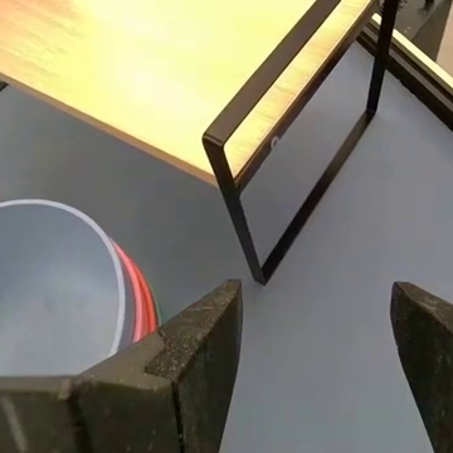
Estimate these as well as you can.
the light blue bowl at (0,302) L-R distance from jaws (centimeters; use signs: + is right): -19.2
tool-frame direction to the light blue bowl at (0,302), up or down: down
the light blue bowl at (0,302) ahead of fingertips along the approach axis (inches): 5.2
